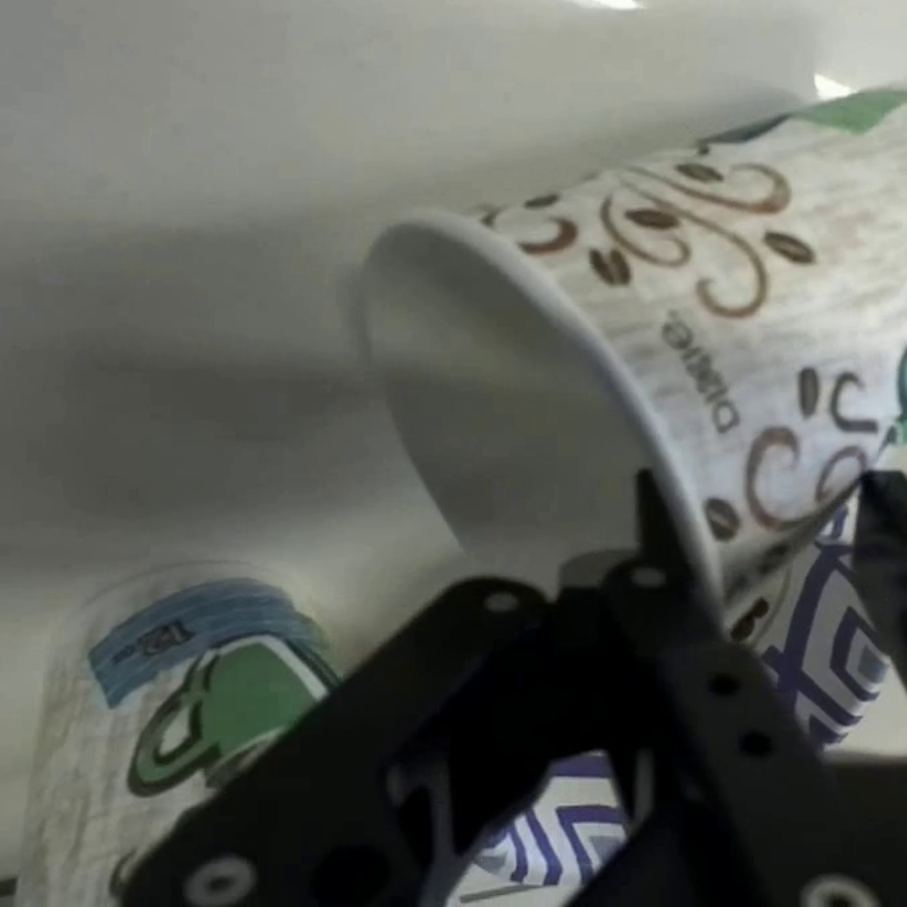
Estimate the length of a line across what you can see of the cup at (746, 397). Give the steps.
Real span ≈ 7.0 cm
Edge pixels: (678, 149), (790, 556)
Span in the image = √((790 − 678)² + (556 − 149)²) = 422 px
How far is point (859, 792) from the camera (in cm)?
8.9
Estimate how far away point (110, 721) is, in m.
0.182
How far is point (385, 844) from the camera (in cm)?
8.4
